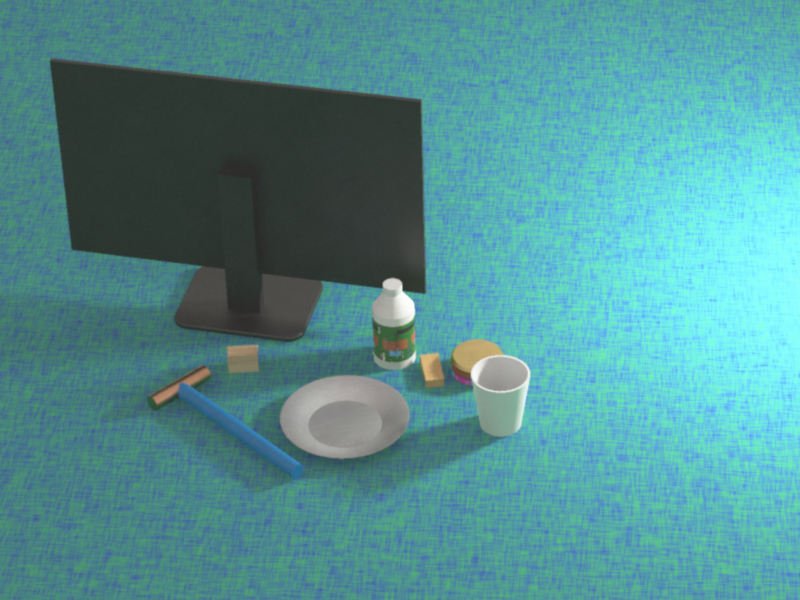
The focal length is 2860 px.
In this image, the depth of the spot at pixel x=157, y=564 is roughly 4.23 meters.
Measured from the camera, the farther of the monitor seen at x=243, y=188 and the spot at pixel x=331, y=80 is the spot at pixel x=331, y=80.
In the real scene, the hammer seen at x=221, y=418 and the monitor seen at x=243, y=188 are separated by 0.37 meters, point to point.
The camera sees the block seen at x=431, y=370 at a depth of 4.56 meters.
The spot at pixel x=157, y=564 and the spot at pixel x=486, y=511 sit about 0.50 meters from each other.
